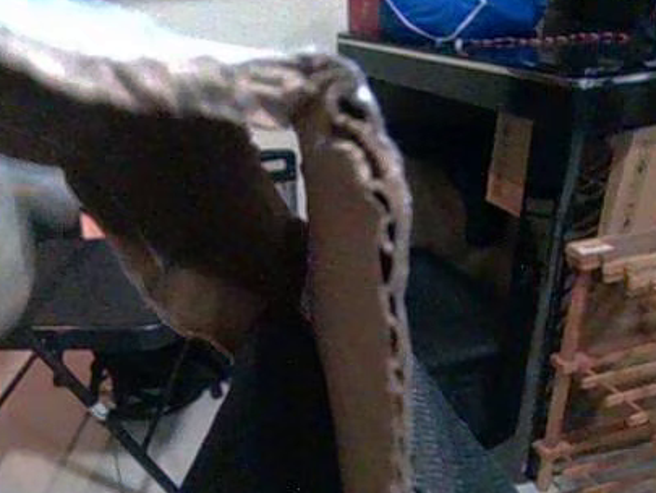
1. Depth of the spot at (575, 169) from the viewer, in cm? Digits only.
93.2
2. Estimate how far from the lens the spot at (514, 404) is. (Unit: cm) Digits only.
109.6
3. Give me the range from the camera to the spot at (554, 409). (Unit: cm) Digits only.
104.9
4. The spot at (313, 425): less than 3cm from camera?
no
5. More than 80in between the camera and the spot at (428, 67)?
no
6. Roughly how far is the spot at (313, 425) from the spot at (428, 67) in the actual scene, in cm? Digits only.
114.3
